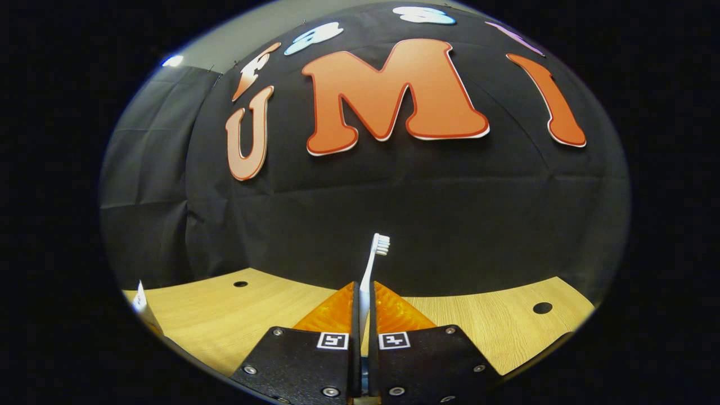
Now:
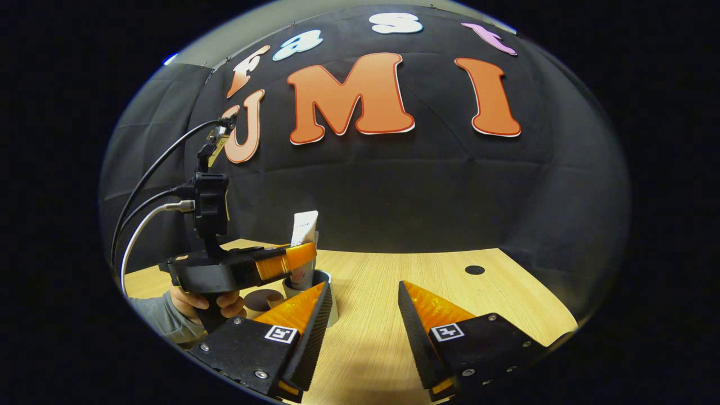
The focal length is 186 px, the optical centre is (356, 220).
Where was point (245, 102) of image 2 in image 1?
[251, 103]
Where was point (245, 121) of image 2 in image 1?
[250, 126]
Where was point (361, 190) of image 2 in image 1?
[417, 222]
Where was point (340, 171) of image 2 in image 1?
[384, 194]
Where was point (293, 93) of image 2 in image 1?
[310, 85]
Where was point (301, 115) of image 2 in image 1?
[322, 113]
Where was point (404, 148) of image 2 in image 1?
[474, 161]
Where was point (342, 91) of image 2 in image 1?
[381, 80]
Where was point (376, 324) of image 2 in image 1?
out of view
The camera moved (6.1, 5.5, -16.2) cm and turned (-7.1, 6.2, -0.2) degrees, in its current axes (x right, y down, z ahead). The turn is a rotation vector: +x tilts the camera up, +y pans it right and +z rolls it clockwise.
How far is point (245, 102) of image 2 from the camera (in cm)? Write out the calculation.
In image 1: (251, 103)
Lens distortion: too large to triangulate
Estimated depth ≈ 48.0 cm
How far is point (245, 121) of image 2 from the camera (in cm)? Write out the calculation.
In image 1: (250, 126)
Lens distortion: too large to triangulate
Estimated depth ≈ 51.1 cm
